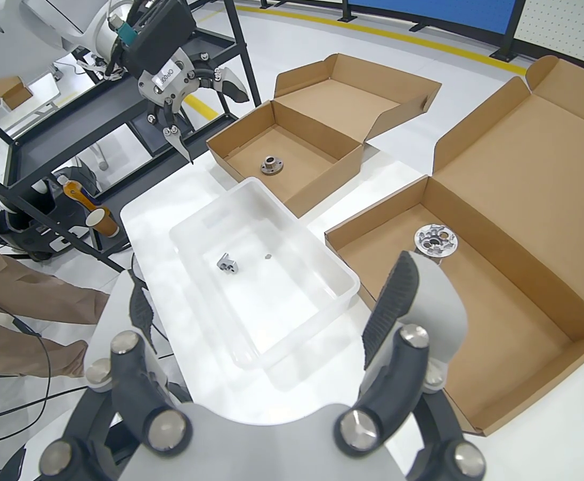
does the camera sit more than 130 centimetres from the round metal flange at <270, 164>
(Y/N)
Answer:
N
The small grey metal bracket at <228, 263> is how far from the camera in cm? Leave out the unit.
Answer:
48.1
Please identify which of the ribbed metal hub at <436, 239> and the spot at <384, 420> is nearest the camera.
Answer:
spot at <384, 420>
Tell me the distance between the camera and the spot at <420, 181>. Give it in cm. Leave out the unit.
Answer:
44.2
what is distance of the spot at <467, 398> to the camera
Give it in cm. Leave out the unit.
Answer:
33.1
